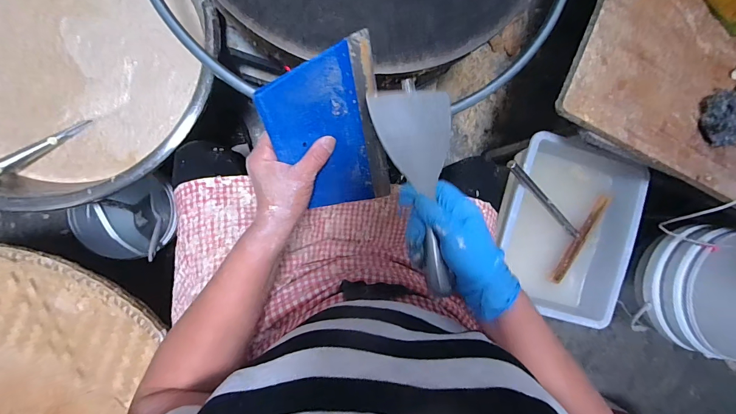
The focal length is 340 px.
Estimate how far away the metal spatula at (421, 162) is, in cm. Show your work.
Edges: (434, 90), (437, 296)
Real size ≈ 21.9 cm
Apparent size = √((437 - 434)² + (296 - 90)²) = 206 px
Distance = focal length · real size / apparent size = 340 · 21.9 / 206 = 36.1 cm
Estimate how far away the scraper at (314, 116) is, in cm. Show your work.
Edges: (351, 34), (377, 197)
Real size ≈ 18.0 cm
Apparent size = √((377 - 351)² + (197 - 34)²) = 165 px
Distance = focal length · real size / apparent size = 340 · 18.0 / 165 = 37.1 cm
